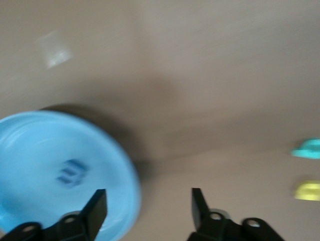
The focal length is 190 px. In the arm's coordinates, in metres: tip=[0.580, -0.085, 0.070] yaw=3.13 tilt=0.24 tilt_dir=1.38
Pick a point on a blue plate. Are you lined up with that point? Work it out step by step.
Blue plate: pixel (30, 151)
Spot straight below the gripper: (155, 153)
Offset right in the image: about -0.155 m
Offset up in the image: about 0.005 m
Image right, in the arm's axes = (cos(yaw), sin(yaw)) = (cos(3.13), sin(3.13)) = (-1.000, 0.012)
Image up, in the arm's axes = (-sin(yaw), cos(yaw)) = (-0.012, -1.000)
Move = offset right * image right + offset up * image up = -0.155 * (-1.000, 0.012) + 0.005 * (-0.012, -1.000) = (0.155, -0.007) m
New position = tip + move = (0.580, -0.085) + (0.155, -0.007) = (0.735, -0.092) m
Distance to move = sqrt(0.155^2 + (-0.007)^2) = 0.155 m
Lined up (within 0.02 m)? 0.155 >= 0.02, so no
